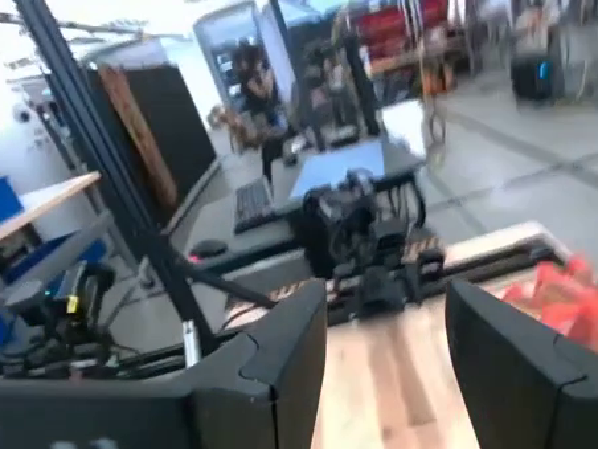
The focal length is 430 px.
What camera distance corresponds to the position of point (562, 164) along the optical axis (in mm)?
2942

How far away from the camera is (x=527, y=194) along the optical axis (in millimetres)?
2797

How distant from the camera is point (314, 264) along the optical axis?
3.935 ft

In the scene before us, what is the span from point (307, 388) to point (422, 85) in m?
5.397

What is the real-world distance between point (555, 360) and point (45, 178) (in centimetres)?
410.9

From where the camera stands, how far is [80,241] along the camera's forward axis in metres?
2.785

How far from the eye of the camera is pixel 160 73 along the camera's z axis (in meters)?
4.166

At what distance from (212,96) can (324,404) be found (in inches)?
182.58

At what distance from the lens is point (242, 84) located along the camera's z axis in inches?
165.13

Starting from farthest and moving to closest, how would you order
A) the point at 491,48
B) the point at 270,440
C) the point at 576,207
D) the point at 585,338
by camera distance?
the point at 491,48, the point at 576,207, the point at 585,338, the point at 270,440

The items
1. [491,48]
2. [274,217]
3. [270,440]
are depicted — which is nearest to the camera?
[270,440]

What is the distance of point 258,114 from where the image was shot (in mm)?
4202

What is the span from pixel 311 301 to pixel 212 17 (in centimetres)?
510.3

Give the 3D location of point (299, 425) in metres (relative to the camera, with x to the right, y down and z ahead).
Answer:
(0.000, 0.042, 0.090)

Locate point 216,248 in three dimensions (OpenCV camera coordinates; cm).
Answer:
(-25.5, 7.5, 137.6)

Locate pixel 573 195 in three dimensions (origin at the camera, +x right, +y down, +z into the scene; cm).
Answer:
(178.3, -19.0, 259.7)

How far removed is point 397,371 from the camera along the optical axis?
70.3 cm

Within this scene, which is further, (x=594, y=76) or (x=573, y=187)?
(x=594, y=76)

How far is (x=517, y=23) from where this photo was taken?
4.300 m

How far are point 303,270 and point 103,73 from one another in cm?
293.2

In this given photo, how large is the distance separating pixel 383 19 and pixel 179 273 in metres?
4.692

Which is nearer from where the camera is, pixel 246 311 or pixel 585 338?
pixel 585 338
